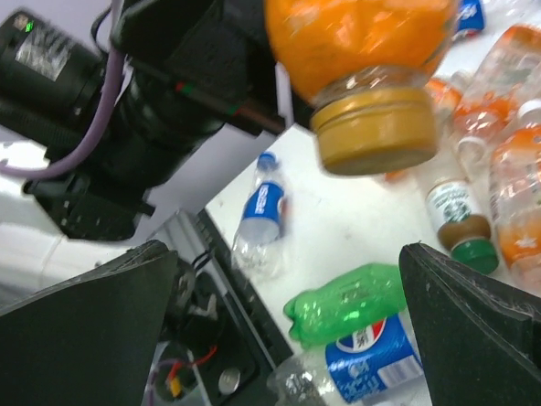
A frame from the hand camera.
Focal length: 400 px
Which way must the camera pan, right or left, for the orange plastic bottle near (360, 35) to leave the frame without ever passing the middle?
left
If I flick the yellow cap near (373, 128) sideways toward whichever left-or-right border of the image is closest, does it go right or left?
right
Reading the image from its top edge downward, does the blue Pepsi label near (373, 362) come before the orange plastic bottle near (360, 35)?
no
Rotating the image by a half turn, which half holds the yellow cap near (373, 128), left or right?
left
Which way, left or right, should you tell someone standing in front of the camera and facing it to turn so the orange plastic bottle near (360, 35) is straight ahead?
left
